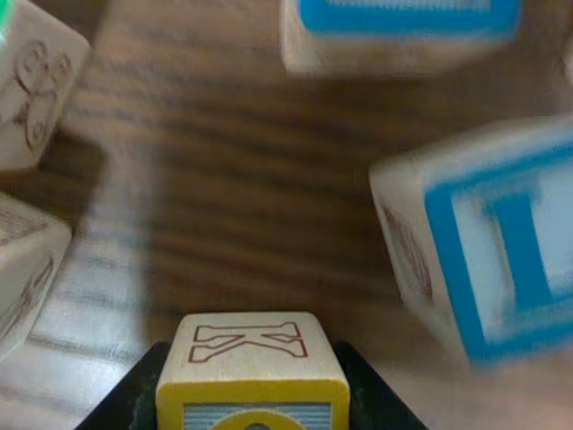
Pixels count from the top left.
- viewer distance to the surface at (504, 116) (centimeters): 9.6
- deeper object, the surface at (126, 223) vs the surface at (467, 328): surface at (126, 223)
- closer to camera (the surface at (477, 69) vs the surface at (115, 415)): surface at (115, 415)
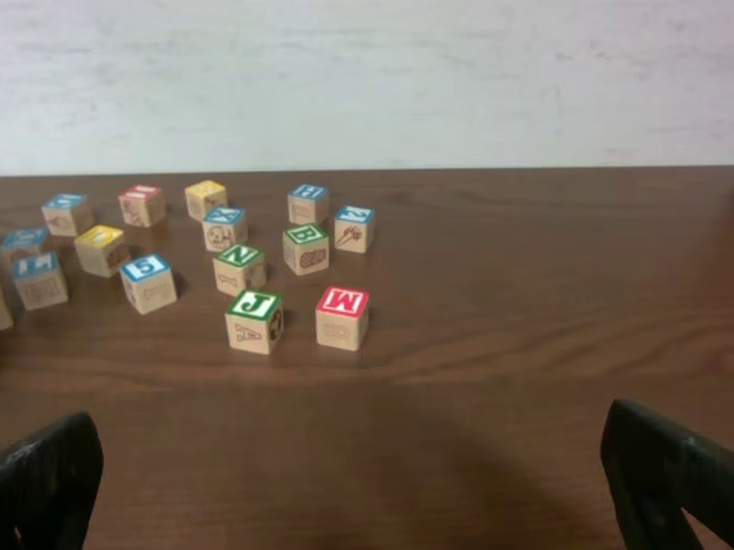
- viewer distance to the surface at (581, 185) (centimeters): 59.4
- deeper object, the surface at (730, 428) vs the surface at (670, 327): surface at (670, 327)
